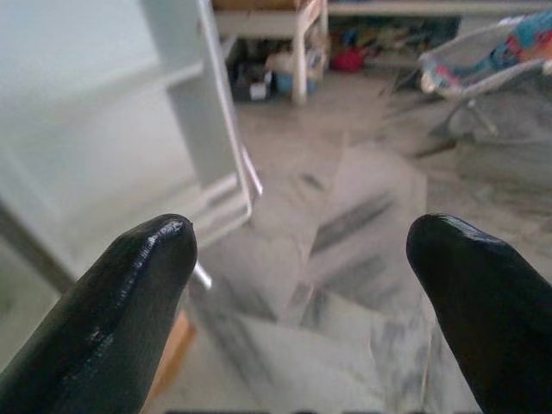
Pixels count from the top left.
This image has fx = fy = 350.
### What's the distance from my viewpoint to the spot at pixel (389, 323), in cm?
86.8 cm

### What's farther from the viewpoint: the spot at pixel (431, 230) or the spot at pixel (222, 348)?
the spot at pixel (222, 348)

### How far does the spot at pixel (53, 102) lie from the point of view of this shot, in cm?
49.2 cm

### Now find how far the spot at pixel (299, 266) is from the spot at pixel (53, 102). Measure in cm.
71.6 cm

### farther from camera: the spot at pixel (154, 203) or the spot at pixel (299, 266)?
the spot at pixel (299, 266)

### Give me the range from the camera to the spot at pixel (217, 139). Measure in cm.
64.2 cm

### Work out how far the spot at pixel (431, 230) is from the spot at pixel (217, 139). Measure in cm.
58.4 cm

